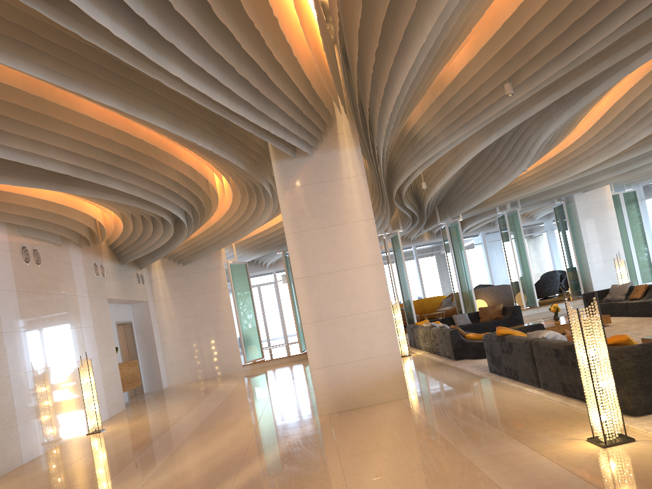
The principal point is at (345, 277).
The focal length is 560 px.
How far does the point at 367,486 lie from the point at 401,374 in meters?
3.42

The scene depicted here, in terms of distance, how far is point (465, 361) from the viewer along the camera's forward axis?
10079 mm

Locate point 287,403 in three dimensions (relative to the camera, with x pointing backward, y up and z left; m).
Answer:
(-9.25, -2.07, 0.95)

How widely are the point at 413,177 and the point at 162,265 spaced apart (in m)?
9.59

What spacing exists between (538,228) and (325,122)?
2020cm

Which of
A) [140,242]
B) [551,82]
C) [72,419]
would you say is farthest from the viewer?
[140,242]

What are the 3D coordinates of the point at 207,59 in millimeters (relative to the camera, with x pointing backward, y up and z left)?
(-4909, 1891, 1197)

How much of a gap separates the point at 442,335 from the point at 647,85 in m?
5.44

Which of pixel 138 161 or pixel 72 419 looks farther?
pixel 72 419

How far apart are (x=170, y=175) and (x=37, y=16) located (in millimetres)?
4461

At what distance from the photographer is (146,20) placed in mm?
3920

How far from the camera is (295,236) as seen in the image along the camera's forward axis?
7.72m

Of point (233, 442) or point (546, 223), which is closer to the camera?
point (233, 442)

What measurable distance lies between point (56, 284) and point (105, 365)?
2.45 metres

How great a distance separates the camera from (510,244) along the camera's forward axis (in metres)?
18.3

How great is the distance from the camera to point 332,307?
769cm

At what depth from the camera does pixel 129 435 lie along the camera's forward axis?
9071 mm

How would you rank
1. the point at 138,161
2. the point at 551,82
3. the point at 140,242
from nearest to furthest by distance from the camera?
the point at 551,82
the point at 138,161
the point at 140,242

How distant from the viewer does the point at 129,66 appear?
197 inches

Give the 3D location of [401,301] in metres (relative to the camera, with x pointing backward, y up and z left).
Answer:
(-25.20, -1.09, -2.49)

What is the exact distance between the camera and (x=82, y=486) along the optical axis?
612 centimetres

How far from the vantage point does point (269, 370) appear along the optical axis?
15.8 m

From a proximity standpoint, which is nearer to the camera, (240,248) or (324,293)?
(324,293)
